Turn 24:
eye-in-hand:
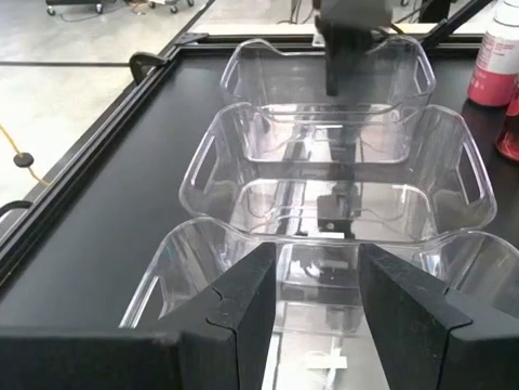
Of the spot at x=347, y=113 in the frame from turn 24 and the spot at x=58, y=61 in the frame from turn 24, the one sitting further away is the spot at x=58, y=61 in the frame from turn 24.
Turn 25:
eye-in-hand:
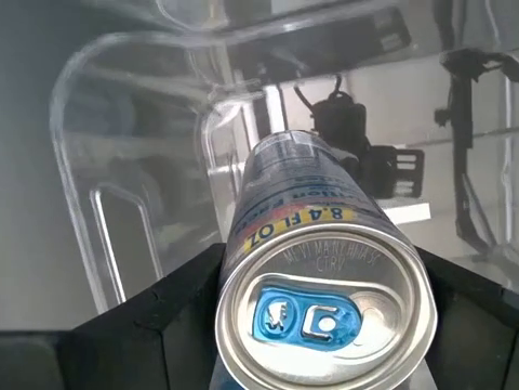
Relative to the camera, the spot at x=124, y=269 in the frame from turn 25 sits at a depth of 25.2 cm.
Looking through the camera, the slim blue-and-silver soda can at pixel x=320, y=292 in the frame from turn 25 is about 7.7 cm away.
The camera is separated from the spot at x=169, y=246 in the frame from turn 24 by 26.4 cm.
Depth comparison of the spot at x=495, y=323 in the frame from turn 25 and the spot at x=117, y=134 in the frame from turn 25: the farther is the spot at x=117, y=134 in the frame from turn 25.
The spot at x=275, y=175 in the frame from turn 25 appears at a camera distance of 11.0 cm.
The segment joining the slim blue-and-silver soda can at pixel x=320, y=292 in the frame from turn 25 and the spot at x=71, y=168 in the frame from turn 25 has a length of 22.2 cm.
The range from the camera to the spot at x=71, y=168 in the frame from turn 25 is 24.6 cm.
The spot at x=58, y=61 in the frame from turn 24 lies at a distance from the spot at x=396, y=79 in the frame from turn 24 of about 349.3 cm.
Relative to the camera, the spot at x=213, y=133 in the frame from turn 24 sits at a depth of 37.0 cm.
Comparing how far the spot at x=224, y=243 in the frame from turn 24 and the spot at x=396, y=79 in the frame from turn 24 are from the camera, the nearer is the spot at x=224, y=243 in the frame from turn 24.
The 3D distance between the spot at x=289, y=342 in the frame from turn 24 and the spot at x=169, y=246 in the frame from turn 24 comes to 13.0 cm.
